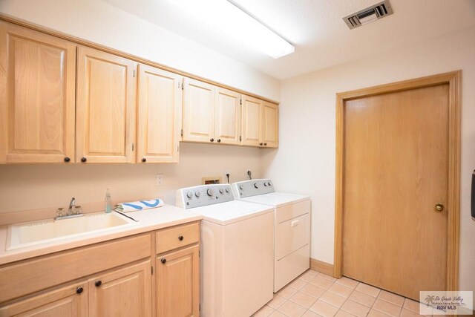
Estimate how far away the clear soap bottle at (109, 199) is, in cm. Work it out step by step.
Endpoints: (108, 189), (108, 213)
True size ≈ 19.5 cm
Apparent size = 213 − 189 = 24 px
Focal length ≈ 220 px
Depth = focal length × true size ÷ apparent size = 220 × 19.5 ÷ 24 = 178.8 cm
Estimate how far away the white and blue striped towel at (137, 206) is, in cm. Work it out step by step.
Endpoints: (116, 208), (163, 202)
True size ≈ 41.2 cm
Apparent size = √((163 − 116)² + (208 − 202)²) = 47 px
Depth = focal length × true size ÷ apparent size = 220 × 41.2 ÷ 47 = 192.9 cm
